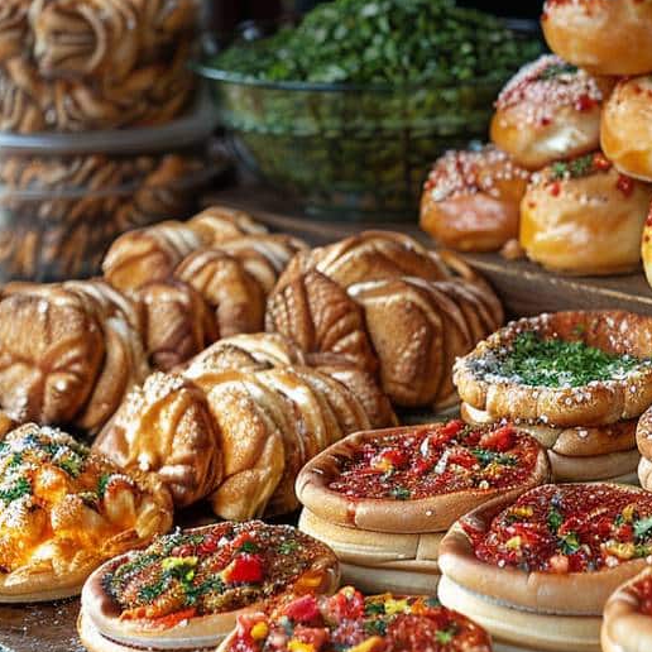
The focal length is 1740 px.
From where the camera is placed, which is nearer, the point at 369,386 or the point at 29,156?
the point at 369,386

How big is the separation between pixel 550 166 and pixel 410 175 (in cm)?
51

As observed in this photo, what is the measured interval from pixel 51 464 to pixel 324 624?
2.33 feet

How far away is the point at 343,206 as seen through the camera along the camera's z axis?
12.5 ft

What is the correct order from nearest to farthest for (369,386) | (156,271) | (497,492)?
(497,492) < (369,386) < (156,271)

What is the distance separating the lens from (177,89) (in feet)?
13.1

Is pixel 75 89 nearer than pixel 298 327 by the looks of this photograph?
No

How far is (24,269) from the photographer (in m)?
4.01

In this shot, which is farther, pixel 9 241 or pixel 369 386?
pixel 9 241

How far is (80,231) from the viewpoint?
13.1 feet

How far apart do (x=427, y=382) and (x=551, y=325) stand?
0.84 ft

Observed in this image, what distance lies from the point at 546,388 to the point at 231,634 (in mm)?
757

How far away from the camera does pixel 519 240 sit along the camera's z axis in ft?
11.2

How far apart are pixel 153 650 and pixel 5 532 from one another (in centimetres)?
47

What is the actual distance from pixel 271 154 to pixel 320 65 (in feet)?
0.75

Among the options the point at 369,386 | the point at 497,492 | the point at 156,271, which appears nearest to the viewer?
the point at 497,492

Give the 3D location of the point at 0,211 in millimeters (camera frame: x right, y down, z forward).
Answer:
(-741, -262, 4018)

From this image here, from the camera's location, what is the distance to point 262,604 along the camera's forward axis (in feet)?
7.43

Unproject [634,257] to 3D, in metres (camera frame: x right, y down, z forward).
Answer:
(0.57, -0.13, 3.17)

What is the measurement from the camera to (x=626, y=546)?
7.31 feet

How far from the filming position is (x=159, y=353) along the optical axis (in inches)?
131

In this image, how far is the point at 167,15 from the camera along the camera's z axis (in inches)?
156

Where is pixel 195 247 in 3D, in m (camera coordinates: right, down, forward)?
(-0.27, -0.17, 3.67)
